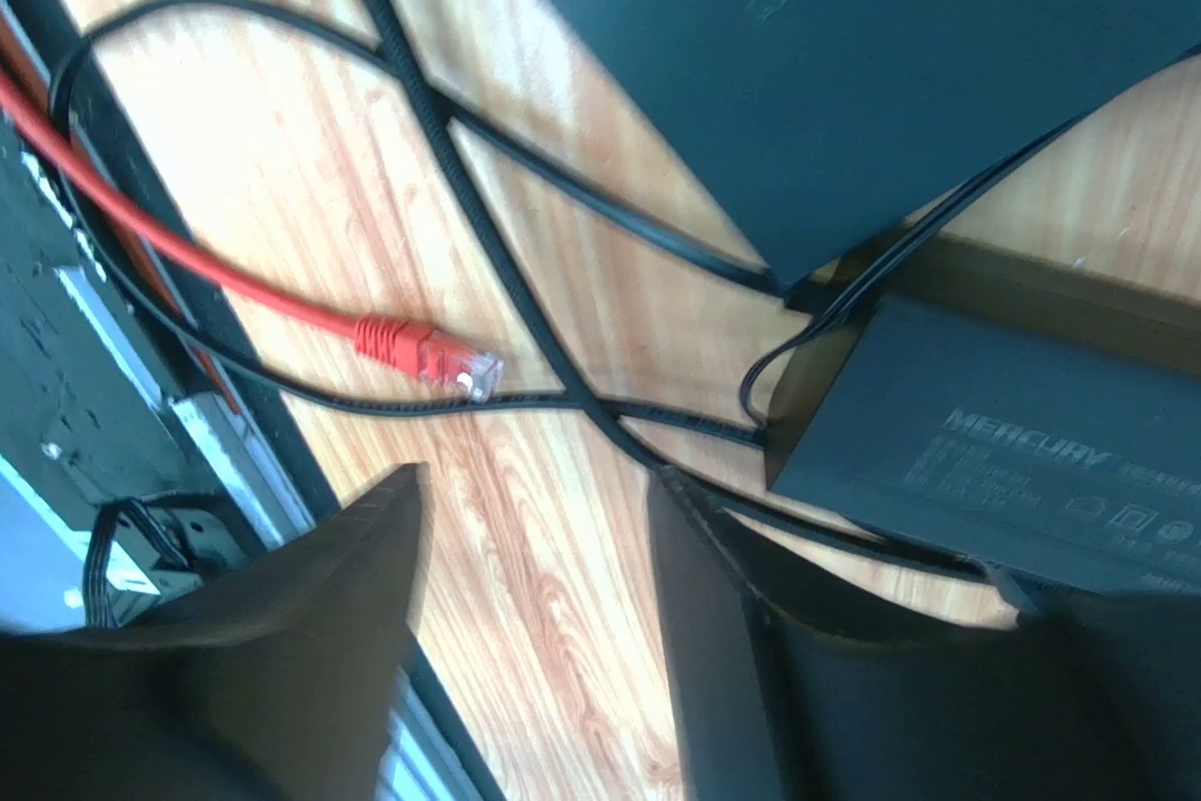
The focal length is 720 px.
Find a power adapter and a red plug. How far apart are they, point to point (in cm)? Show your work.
Power adapter: at (1016, 418), depth ≈ 13.7 cm
Red plug: at (408, 346), depth ≈ 19.9 cm
Gap across the image ≈ 13.0 cm
Depth gap = 19.9 - 13.7 = 6.2 cm
Total distance = sqrt(gap across the image^2 + depth gap^2) = sqrt(13.0^2 + 6.2^2) = 14.4 cm
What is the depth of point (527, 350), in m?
0.20
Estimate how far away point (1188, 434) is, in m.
0.13
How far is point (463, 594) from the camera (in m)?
0.29
